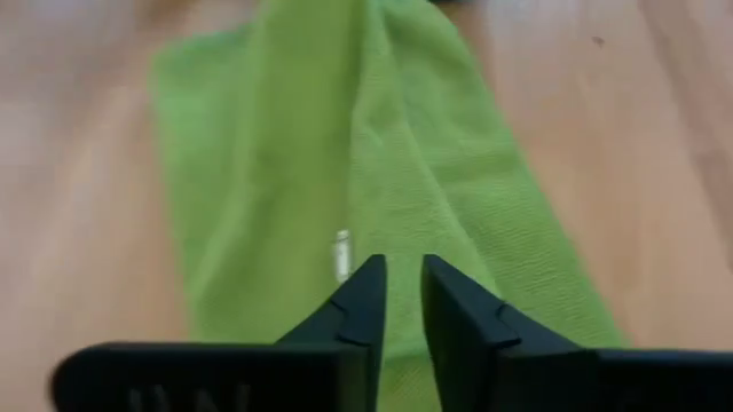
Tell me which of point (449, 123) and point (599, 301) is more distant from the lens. Point (449, 123)
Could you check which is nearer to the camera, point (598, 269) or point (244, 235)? Point (598, 269)
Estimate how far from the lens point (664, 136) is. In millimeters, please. ~195 millimetres
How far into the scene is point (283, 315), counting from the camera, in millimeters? ~187 millimetres
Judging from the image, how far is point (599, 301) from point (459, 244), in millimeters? ~67 millimetres
